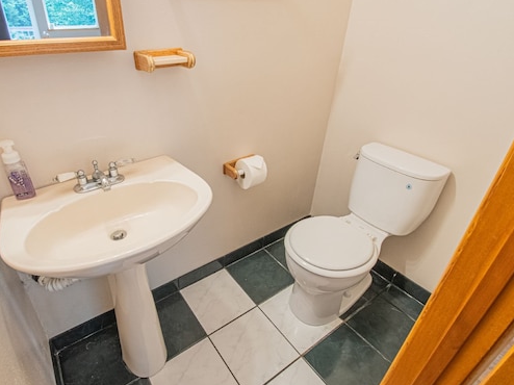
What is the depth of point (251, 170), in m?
1.384
